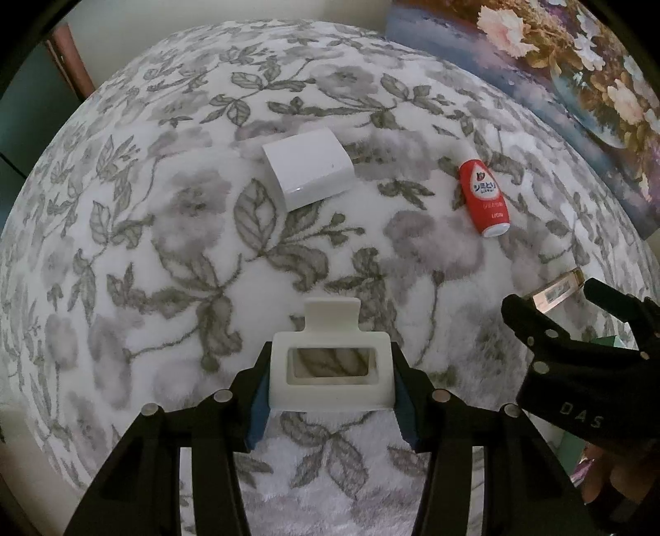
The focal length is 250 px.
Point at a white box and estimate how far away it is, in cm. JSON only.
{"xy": [312, 168], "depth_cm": 12.6}
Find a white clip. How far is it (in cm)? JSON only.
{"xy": [331, 319], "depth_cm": 10.5}
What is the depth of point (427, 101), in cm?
18.2
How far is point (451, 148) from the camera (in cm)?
16.4
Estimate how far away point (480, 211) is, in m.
0.139
